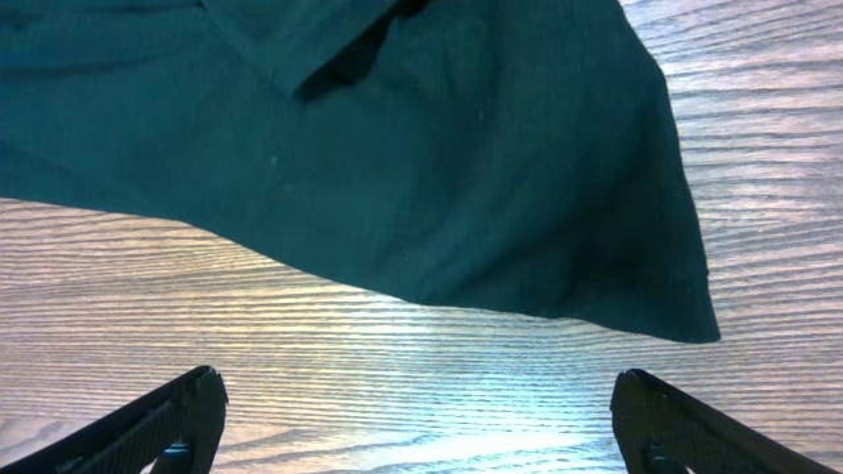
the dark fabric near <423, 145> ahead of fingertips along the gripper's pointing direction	0.121 metres
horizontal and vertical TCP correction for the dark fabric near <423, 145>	0.002 metres right / 0.028 metres up
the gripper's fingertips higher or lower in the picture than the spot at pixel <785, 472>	higher
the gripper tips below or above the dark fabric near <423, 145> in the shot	below
